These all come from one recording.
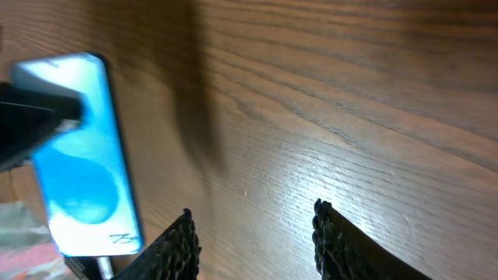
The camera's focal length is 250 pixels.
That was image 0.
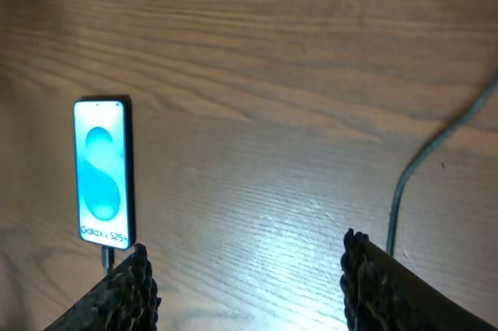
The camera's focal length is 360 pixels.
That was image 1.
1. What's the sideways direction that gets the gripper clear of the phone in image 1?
right
